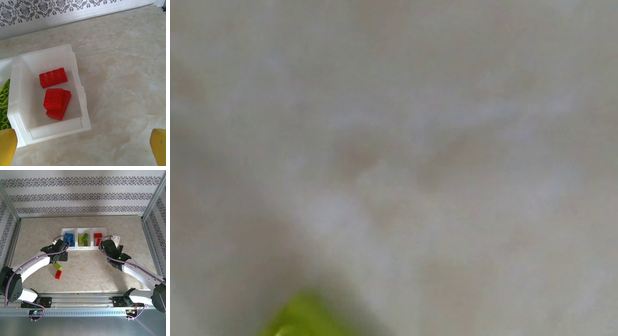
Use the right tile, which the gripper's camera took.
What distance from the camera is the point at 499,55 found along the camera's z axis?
192mm

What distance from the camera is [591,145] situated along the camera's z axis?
0.625 ft

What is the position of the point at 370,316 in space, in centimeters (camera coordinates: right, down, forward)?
(-0.7, 4.2, 19.5)

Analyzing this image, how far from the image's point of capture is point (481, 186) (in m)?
0.19

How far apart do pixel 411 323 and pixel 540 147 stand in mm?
61

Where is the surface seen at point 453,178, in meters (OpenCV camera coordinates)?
(0.017, 0.003, 0.193)

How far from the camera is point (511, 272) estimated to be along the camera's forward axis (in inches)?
7.57

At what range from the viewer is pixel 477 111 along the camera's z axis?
19.2cm

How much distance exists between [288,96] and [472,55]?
55 millimetres

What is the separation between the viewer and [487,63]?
192 millimetres

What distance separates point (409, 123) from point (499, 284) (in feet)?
0.17

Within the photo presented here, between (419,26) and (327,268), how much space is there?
0.245 feet

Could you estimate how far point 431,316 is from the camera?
0.19 metres

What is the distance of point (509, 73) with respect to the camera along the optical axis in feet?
0.63

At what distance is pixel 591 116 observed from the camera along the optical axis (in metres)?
0.19

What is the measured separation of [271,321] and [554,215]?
86mm

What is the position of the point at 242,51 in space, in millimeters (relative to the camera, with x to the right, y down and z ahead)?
(-45, -35, 196)

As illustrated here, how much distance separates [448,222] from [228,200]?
65mm
